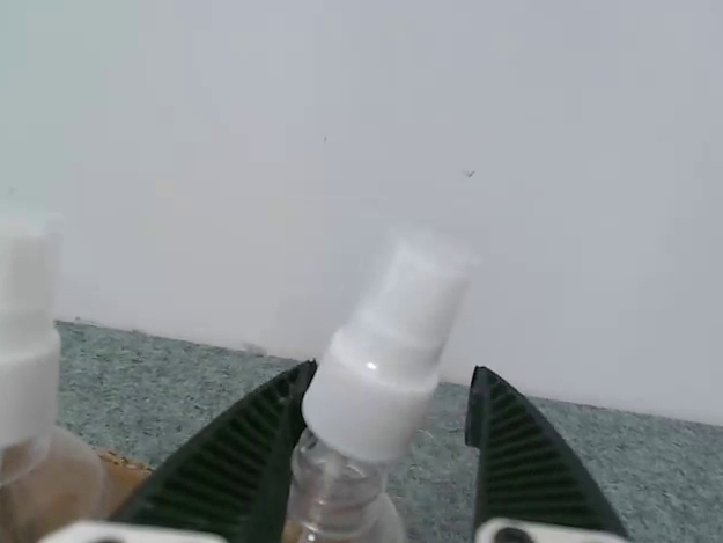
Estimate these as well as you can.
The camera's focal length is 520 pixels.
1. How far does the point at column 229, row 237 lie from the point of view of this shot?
approximately 29.5 cm
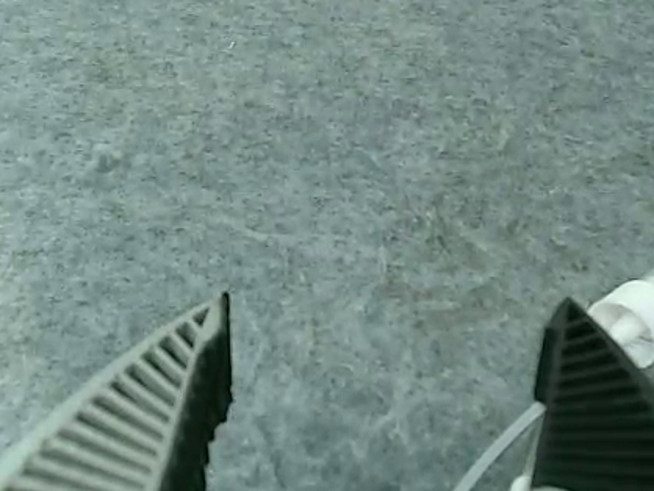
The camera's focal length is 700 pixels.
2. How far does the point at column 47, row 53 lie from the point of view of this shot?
approximately 26.0 cm
